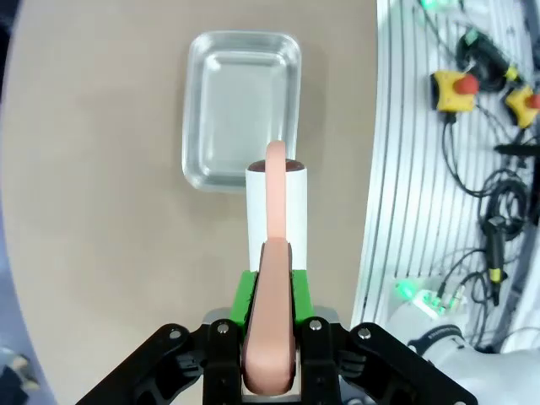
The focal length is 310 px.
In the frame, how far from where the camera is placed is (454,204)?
58.0cm

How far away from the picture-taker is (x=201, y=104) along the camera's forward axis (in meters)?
0.34

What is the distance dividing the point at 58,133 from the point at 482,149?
0.81m

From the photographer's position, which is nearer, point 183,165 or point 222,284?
point 183,165

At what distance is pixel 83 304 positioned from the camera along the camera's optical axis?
1.367ft

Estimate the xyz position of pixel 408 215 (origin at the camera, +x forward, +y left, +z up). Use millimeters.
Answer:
(577, -282, -17)

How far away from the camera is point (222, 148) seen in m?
0.35

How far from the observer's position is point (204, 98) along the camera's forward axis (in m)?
0.34

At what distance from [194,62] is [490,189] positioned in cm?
66.1

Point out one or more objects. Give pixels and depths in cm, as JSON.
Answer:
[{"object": "roller", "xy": [278, 207], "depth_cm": 17.6}, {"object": "pan", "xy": [240, 105], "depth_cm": 34.1}]

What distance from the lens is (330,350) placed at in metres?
0.09

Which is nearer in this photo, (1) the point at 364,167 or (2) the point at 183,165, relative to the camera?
(2) the point at 183,165

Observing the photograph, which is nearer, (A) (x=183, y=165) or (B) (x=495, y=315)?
(A) (x=183, y=165)

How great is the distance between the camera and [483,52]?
18.63 inches

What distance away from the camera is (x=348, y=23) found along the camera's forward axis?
0.37 metres

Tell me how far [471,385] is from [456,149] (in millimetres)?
460

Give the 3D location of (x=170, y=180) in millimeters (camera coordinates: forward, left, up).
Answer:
(393, 132, 35)

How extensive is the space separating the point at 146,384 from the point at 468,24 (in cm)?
80.7
